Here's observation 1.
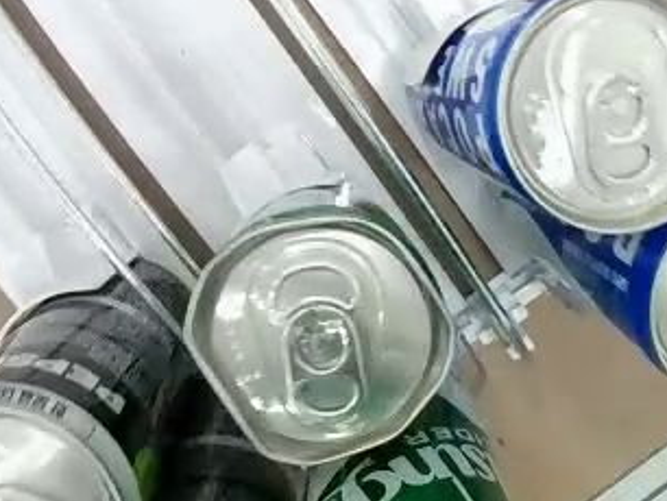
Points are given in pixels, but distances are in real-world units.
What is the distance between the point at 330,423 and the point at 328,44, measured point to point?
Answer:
about 16.2 centimetres
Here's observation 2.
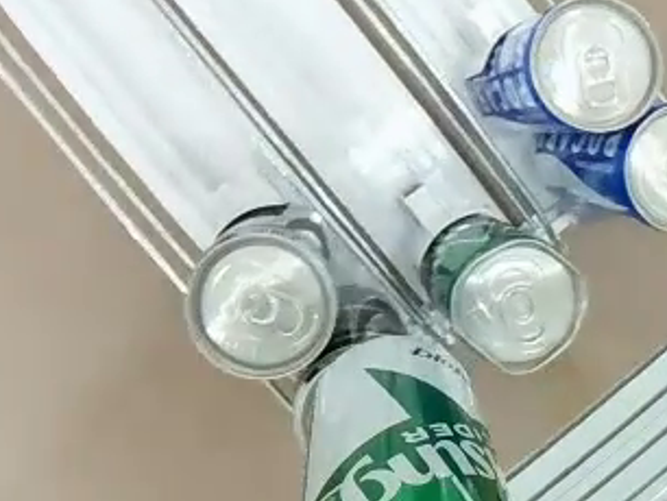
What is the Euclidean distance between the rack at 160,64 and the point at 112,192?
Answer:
about 7.3 centimetres
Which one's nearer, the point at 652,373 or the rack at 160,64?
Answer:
the rack at 160,64
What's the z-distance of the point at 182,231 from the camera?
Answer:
about 42.2 centimetres
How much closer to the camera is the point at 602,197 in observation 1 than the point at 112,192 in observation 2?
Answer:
26.6 centimetres
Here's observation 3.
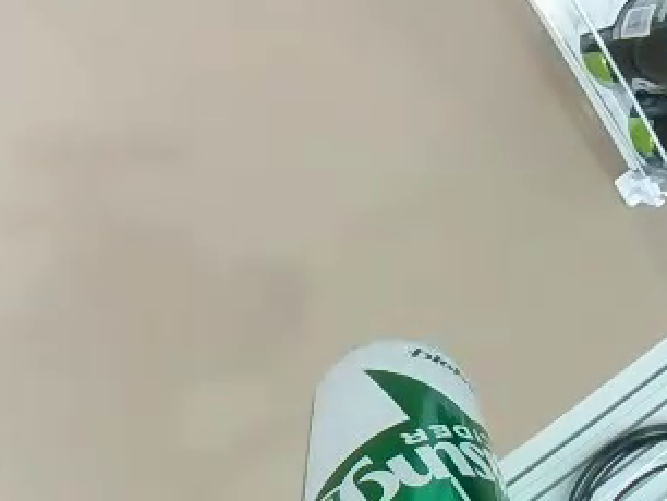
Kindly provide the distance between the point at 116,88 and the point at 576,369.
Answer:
about 34.0 centimetres
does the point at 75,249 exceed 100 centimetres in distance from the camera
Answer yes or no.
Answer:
no
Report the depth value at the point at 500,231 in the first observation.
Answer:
about 29.2 centimetres
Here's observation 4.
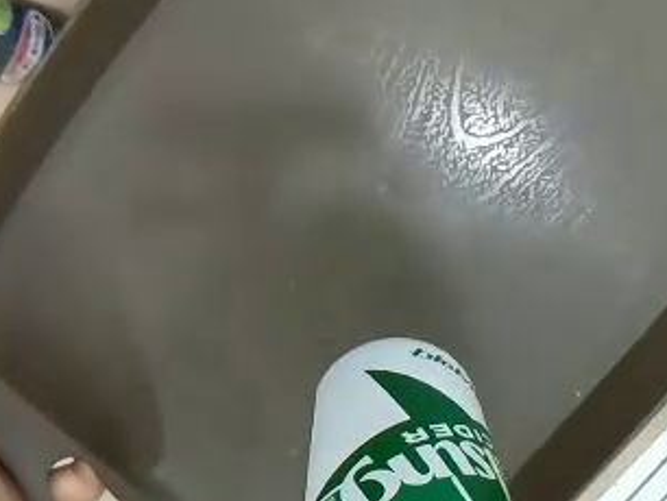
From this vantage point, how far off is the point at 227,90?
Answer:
about 33.7 centimetres
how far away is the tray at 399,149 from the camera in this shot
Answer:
about 33.2 centimetres
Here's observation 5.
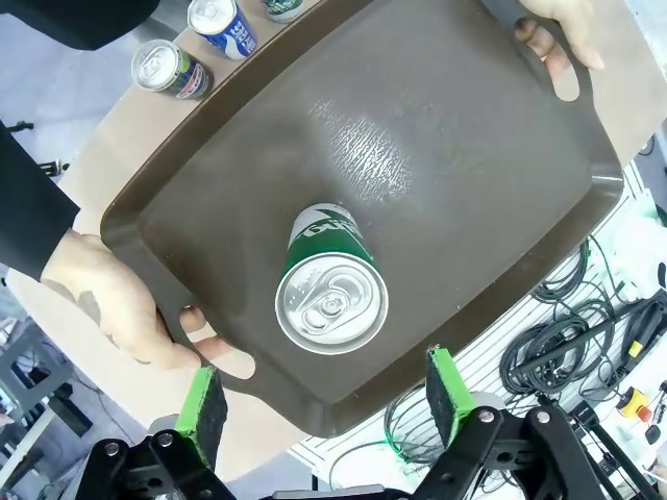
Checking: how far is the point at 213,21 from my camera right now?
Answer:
about 31.3 centimetres
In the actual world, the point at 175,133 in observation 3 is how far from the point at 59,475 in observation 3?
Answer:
about 23.8 centimetres
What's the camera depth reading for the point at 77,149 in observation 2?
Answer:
about 41.4 centimetres
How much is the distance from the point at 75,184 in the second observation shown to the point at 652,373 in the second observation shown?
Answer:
about 45.0 centimetres
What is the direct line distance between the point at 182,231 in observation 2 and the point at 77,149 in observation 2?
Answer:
about 7.4 centimetres
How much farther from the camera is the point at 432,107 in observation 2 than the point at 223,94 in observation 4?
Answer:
7.3 centimetres
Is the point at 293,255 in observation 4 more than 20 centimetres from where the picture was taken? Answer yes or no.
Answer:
yes
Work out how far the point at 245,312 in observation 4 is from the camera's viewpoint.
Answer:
about 34.9 centimetres
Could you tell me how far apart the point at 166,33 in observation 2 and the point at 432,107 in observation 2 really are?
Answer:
about 14.5 centimetres
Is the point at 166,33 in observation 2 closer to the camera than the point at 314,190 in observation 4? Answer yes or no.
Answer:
no
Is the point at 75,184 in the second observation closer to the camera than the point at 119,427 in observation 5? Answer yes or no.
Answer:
yes
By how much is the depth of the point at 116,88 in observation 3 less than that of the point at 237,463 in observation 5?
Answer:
19.3 centimetres
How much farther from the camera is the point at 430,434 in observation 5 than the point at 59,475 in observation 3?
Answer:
31.5 centimetres
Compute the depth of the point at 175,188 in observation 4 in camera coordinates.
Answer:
about 34.5 centimetres
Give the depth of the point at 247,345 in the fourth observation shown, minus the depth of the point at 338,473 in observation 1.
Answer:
19.0 centimetres
